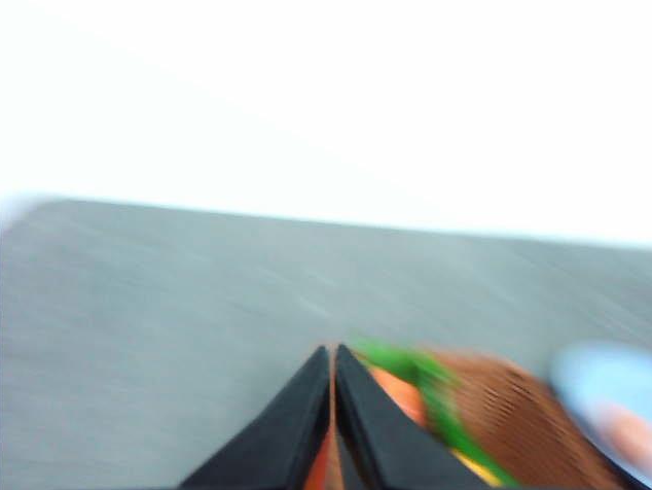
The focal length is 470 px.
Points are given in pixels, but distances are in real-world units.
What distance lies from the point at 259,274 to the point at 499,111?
48.3 centimetres

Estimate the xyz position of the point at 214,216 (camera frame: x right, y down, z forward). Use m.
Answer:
(-0.185, -0.047, 0.781)

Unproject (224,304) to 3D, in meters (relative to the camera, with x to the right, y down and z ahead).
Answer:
(-0.122, 0.071, 0.565)

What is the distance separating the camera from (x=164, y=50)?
678 millimetres

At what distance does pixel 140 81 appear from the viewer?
0.694 m

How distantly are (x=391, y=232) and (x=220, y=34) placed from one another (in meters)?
0.414

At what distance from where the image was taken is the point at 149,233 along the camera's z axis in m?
0.702

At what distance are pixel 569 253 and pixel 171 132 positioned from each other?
72.0 centimetres

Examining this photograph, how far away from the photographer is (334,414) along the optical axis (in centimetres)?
10.9

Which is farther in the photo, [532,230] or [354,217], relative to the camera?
[532,230]

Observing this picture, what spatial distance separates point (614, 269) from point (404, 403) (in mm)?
637

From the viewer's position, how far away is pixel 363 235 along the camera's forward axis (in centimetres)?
79.6

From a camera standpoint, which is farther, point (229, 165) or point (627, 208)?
point (627, 208)

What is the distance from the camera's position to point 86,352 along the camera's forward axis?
46.3cm

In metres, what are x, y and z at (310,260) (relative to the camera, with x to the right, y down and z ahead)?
(-0.024, 0.024, 0.691)

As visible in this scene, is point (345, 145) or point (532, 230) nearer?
point (345, 145)

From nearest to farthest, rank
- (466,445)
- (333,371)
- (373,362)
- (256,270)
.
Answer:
(333,371) < (466,445) < (373,362) < (256,270)

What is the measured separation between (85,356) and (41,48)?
462mm

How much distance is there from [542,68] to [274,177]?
473 millimetres

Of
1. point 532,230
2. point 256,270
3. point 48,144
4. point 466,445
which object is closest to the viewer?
point 466,445

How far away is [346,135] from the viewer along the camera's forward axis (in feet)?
2.507

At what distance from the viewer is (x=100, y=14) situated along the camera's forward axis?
0.649 m

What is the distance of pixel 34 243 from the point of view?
2.068 ft
